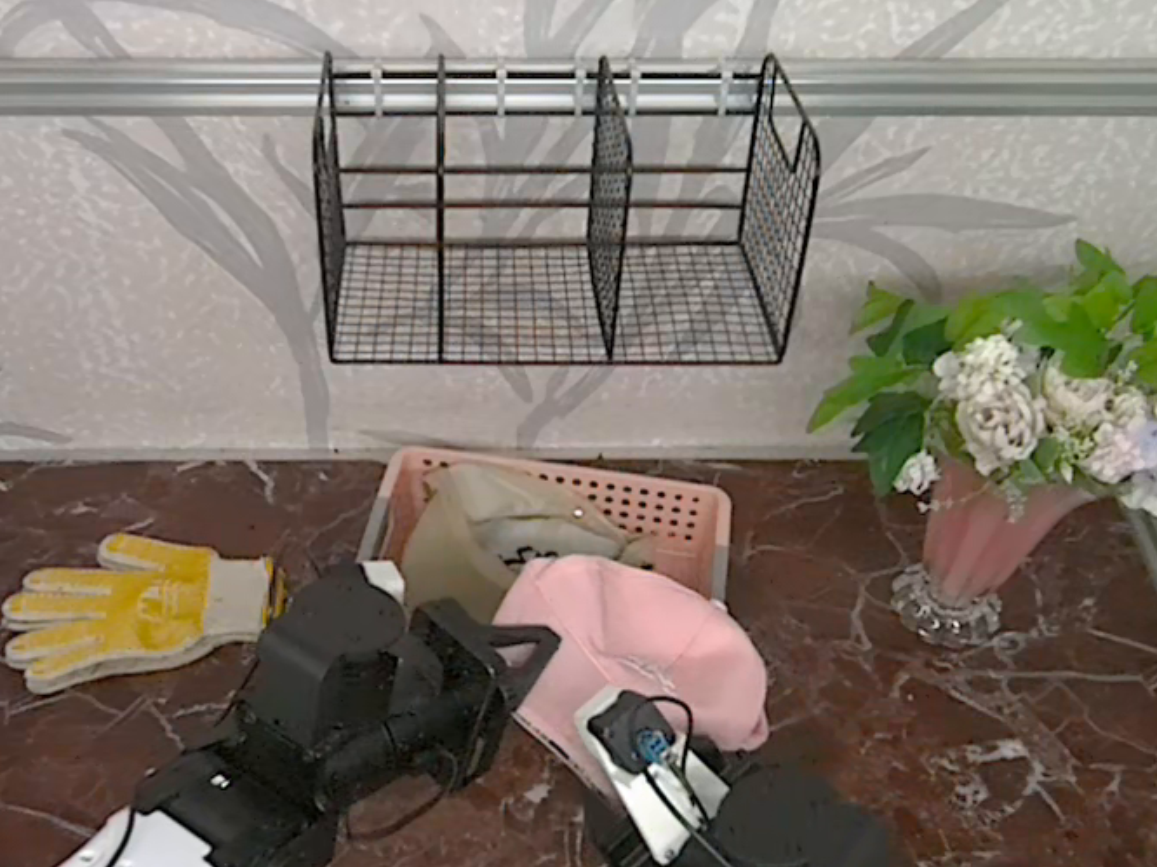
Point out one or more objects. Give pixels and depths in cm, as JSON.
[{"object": "artificial flower bouquet green leaves", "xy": [1003, 390], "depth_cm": 85.5}]
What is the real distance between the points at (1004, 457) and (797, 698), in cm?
29.2
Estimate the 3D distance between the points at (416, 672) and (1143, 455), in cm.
51.9
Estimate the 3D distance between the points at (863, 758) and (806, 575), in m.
0.177
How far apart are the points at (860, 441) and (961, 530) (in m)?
0.136
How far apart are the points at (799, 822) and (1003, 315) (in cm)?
47.5
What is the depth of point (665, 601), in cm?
89.1
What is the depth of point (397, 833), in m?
0.712
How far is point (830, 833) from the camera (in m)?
0.558
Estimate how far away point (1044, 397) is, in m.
0.872
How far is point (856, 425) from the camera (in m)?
0.935
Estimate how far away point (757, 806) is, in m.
0.580
